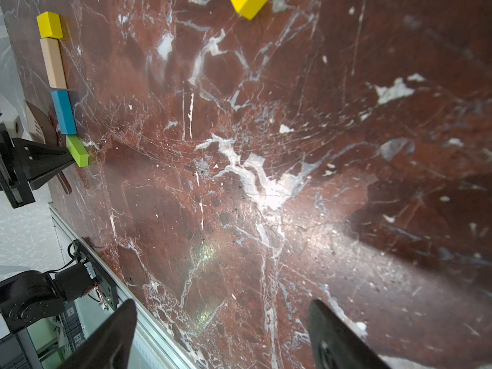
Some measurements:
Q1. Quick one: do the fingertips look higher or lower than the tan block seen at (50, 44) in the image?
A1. Lower

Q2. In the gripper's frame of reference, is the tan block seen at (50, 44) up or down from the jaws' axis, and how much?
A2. 4.9 inches up

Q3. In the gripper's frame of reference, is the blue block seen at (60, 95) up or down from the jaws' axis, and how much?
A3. 2.5 inches up

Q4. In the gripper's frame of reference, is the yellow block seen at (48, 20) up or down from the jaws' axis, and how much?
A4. 5.8 inches up

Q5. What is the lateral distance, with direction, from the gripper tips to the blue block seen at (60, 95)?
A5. 9.6 inches to the left

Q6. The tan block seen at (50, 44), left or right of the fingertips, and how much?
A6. 9.5 inches to the left

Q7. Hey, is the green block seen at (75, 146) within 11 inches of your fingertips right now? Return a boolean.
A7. False

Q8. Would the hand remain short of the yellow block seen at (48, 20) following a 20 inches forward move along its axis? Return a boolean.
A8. False

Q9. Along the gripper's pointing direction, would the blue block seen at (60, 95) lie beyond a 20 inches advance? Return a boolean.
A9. False

